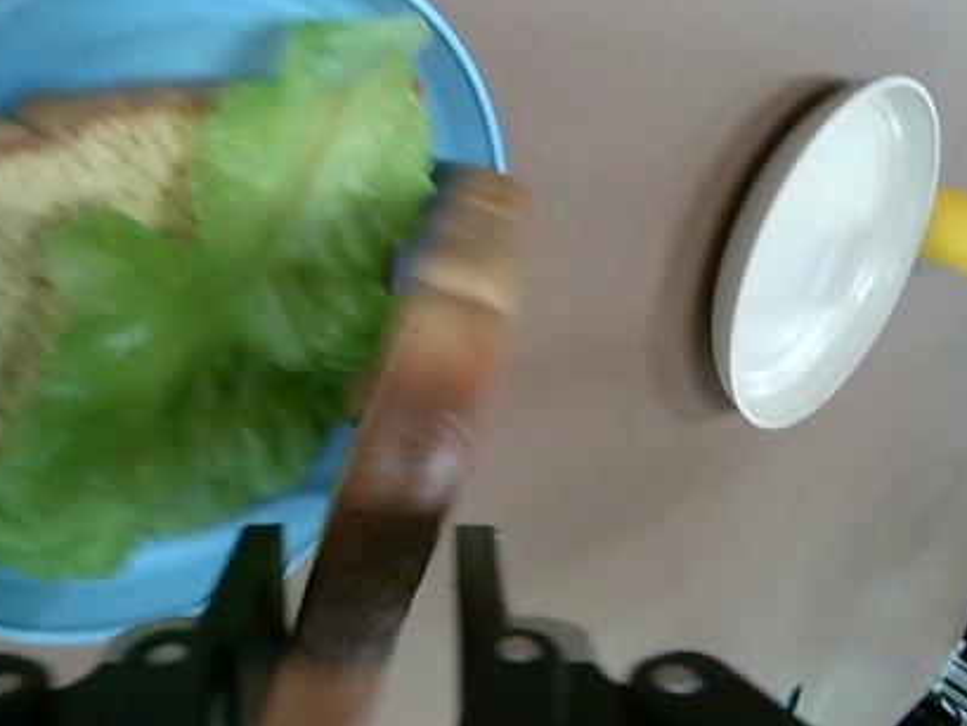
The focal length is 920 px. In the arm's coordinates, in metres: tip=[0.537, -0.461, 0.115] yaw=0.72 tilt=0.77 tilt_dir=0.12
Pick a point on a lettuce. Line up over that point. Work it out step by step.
Lettuce: pixel (199, 367)
Going straight down, the gripper lands at: (146, 346)
Gap right in the image ≈ 0.012 m
Gap up in the image ≈ -0.013 m
Image right, in the arm's axes = (cos(yaw), sin(yaw)) = (cos(0.72), sin(0.72)) = (0.752, 0.659)
Image up, in the arm's axes = (-sin(yaw), cos(yaw)) = (-0.659, 0.752)
Move = gap right × image right + gap up × image up = 0.012 × (0.752, 0.659) + (-0.013) × (-0.659, 0.752) = (0.018, -0.002) m
Target = tip + move = (0.537, -0.461) + (0.018, -0.002) = (0.555, -0.463) m
Length of the move = √(0.018² + (-0.002)²) = 0.018 m
Lined up already (within 0.02 m)? 0.018 < 0.02, so yes
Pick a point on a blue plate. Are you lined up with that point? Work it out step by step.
Blue plate: pixel (190, 1)
Going straight down, the gripper lands at: (146, 346)
Gap right in the image ≈ 0.033 m
Gap up in the image ≈ 0.077 m
Image right, in the arm's axes = (cos(yaw), sin(yaw)) = (cos(0.72), sin(0.72)) = (0.752, 0.659)
Image up, in the arm's axes = (-sin(yaw), cos(yaw)) = (-0.659, 0.752)
Move = gap right × image right + gap up × image up = 0.033 × (0.752, 0.659) + 0.077 × (-0.659, 0.752) = (-0.026, 0.080) m
Target = tip + move = (0.537, -0.461) + (-0.026, 0.080) = (0.511, -0.381) m
Length of the move = √((-0.026)² + 0.080²) = 0.084 m
Lined up (within 0.02 m)? 0.084 ≥ 0.02, so no
